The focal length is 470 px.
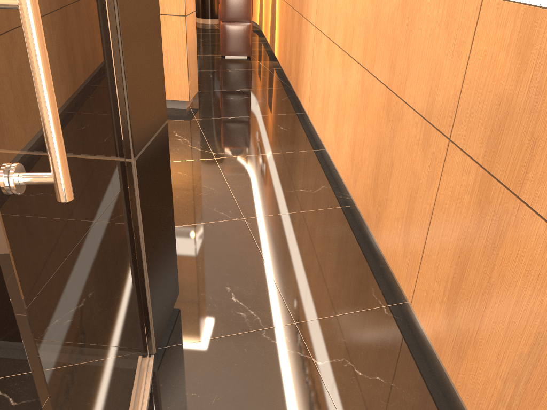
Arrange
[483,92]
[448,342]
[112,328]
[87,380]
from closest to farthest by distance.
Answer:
[87,380] < [112,328] < [483,92] < [448,342]

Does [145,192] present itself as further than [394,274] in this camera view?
No

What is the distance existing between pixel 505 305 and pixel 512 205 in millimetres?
318

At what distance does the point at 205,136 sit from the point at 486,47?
10.0ft

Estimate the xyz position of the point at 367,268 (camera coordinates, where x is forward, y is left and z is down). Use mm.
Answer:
(2653, -528, 358)

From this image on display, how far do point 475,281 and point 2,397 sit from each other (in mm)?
1820

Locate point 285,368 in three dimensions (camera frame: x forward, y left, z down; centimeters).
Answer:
(201, -5, 69)

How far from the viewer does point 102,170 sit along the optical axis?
124 centimetres

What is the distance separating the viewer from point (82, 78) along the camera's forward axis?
1.06m

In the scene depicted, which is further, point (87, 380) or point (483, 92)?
point (483, 92)

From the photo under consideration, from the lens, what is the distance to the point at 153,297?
1.87 metres

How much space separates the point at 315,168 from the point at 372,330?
183 cm

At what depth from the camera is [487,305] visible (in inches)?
62.9

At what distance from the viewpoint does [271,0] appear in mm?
7544

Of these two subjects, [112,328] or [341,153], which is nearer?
[112,328]

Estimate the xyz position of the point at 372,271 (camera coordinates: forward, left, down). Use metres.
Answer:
(2.63, -0.55, 0.37)

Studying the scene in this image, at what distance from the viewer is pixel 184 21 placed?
454cm

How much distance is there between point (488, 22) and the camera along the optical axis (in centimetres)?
156

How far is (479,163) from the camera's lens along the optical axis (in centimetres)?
163

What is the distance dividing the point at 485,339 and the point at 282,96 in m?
4.36

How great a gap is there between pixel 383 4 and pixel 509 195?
1497 millimetres

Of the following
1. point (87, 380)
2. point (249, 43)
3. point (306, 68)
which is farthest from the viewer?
point (249, 43)

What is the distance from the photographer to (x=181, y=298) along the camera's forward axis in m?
2.37
